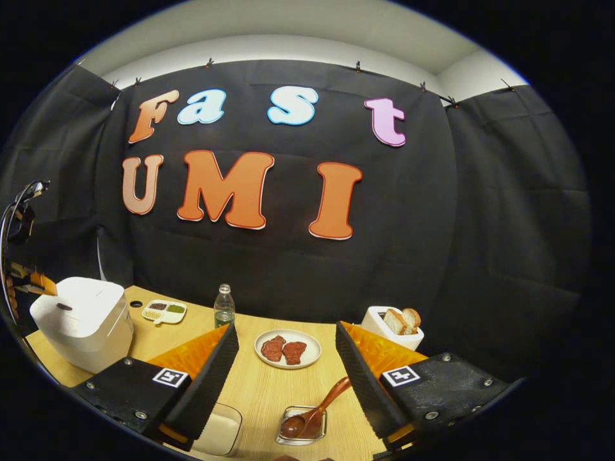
(1) Tell me how far into the scene the point at x=263, y=378 sits, measured from the camera.
A. 361 mm
B. 82 mm
C. 172 mm
Solution: A.
(2) How far from the point at x=300, y=226 is the point at x=229, y=118?
A. 1116 mm
B. 535 mm
Solution: B.
(3) Tell me the distance from the viewpoint to the point at x=229, y=118.
A. 1238 mm
B. 315 mm
C. 625 mm
D. 2454 mm
Solution: C.
